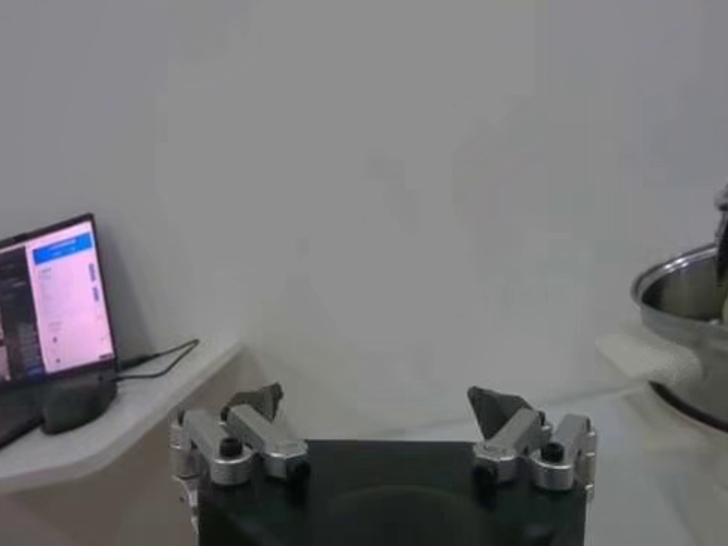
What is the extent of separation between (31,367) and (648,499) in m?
0.86

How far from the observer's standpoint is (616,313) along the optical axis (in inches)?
26.22

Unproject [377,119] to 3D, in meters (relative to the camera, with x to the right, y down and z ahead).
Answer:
(0.018, -0.212, 0.675)

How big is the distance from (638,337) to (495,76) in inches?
16.04

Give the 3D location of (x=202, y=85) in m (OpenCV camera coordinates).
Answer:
(-0.237, -0.274, 0.708)

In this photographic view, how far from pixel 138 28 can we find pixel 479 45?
492 millimetres

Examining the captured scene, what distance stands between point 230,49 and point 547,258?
534 millimetres

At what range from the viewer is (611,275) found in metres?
0.66

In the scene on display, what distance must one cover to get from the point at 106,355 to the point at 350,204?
0.44 m

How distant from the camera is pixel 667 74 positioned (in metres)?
0.60

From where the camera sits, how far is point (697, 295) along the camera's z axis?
1.523 feet

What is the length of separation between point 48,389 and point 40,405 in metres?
0.08

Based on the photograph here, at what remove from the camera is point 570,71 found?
24.52 inches

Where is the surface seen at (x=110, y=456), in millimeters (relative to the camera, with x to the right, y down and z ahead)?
(-240, 173, 454)

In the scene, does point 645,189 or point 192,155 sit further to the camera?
point 192,155

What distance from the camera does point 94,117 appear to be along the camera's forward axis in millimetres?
745

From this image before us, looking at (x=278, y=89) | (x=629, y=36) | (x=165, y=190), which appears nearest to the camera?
(x=629, y=36)

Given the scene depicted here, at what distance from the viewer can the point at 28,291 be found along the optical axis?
769 mm

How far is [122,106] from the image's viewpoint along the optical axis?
0.73 meters

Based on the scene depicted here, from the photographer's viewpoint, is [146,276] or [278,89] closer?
[278,89]

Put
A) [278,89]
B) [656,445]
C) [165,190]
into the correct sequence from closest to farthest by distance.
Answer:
[656,445] < [278,89] < [165,190]

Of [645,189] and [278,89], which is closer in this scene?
[645,189]

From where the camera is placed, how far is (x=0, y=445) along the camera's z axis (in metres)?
0.53
